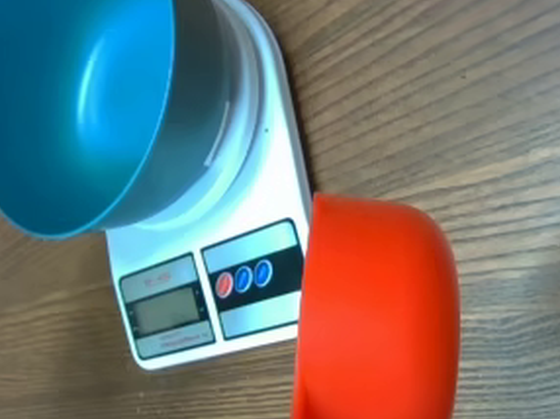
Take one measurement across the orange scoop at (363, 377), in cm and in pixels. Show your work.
Physical span ≈ 2.8 cm
Edges: (296, 371), (454, 386)
Span in pixels = √((454 - 296)² + (386 - 371)²) = 159 px
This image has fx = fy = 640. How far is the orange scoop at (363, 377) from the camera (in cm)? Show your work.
Depth = focal length · physical span / span in pixels = 640 · 2.8 / 159 = 11.3 cm
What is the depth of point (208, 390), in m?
0.400
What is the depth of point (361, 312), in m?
0.106
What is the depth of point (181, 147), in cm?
30.0
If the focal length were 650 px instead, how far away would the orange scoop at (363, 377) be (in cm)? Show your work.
Depth = focal length · physical span / span in pixels = 650 · 2.8 / 159 = 11.4 cm
